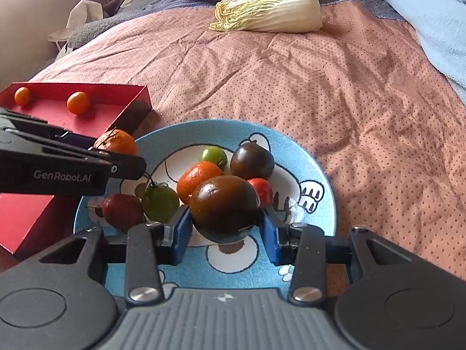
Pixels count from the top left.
Towing the dark brown-green tomato located at (223, 205) and the green tomato located at (213, 154) away from the lens together, is the dark brown-green tomato located at (223, 205) the trailing one?
Options: no | yes
yes
If a fog effect that thickens with distance were added to this image, which of the green tomato located at (213, 154) or the dark brown-green tomato located at (223, 205) would look more washed out?
Options: the green tomato | the dark brown-green tomato
the green tomato
